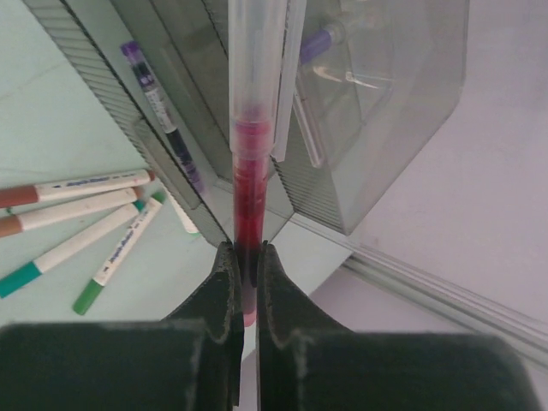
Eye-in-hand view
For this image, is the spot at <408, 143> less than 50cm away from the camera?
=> yes
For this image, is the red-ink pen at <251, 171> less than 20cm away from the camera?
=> yes
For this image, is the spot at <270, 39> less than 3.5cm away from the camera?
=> no
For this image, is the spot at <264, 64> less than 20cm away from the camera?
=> yes
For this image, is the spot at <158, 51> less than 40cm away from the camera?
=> yes
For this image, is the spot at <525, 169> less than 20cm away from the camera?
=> no
